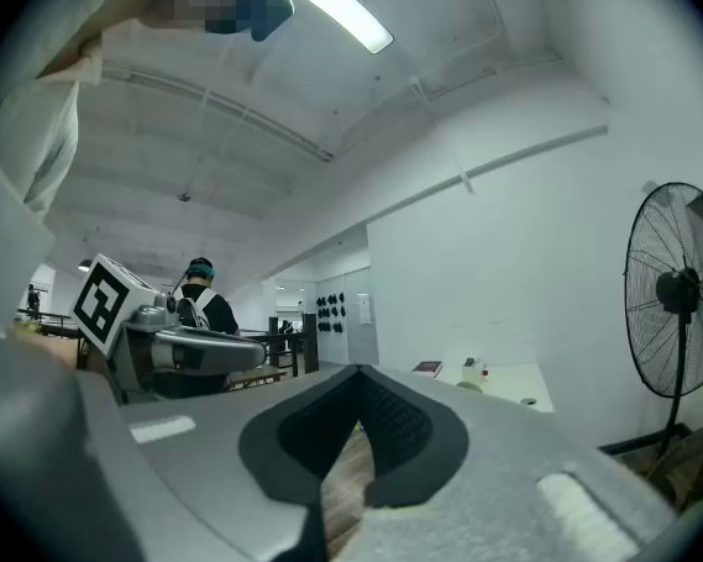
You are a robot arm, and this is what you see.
What's nearer the camera in this picture, pixel (x=342, y=263) or pixel (x=368, y=127)?
Pixel (x=368, y=127).

In this picture, how far from the camera is pixel (x=251, y=145), in feet?
Looks like 6.9 ft.

Range to pixel (x=295, y=226), in feet?
Its depth is about 9.0 ft.

How far is it from pixel (x=363, y=306) over to pixel (x=368, y=127), in feet?
10.2 ft

Say whether pixel (x=456, y=300) is located less than 6.7 ft from the camera that shot this.
Yes.

Who's farther from the camera here, pixel (x=402, y=173) or pixel (x=363, y=306)?
Pixel (x=363, y=306).

